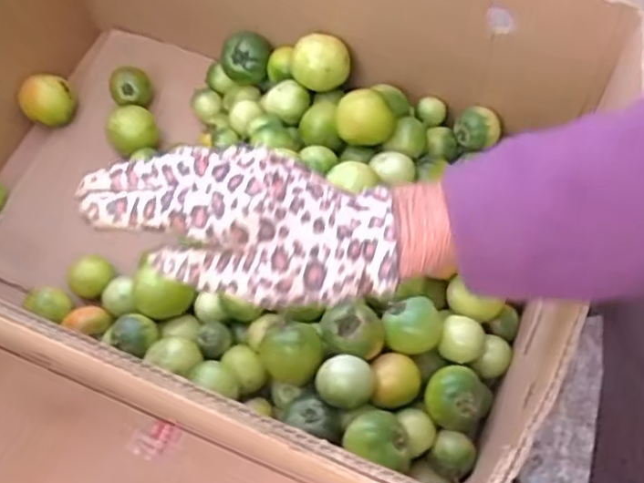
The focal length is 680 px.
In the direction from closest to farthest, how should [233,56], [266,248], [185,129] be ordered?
[266,248] < [233,56] < [185,129]

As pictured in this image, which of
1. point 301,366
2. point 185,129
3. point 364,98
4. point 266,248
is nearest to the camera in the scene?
point 266,248

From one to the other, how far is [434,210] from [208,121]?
1.200 feet

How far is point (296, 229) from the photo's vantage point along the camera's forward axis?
0.32m

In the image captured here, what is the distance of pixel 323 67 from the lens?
1.891ft

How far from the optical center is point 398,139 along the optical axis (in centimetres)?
58.2

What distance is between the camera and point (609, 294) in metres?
0.35

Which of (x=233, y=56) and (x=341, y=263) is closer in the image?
(x=341, y=263)

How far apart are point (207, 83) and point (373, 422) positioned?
391 mm

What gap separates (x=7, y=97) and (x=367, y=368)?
449 millimetres

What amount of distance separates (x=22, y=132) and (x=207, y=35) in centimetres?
20.6

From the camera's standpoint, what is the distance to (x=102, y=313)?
1.881 feet

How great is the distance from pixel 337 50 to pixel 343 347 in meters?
0.25

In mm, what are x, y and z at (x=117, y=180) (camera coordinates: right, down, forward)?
(-104, -31, 350)

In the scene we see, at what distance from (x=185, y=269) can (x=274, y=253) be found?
4.8 cm

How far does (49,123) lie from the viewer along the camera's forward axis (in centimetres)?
67.5

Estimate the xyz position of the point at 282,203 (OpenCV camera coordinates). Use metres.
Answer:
(-0.019, -0.018, 0.322)

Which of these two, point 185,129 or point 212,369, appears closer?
point 212,369

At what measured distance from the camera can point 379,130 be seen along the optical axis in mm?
555

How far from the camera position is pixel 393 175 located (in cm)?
54.9

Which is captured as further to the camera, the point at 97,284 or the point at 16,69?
the point at 16,69

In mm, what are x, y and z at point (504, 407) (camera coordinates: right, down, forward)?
(131, 119, 481)

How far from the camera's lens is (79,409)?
0.56 metres
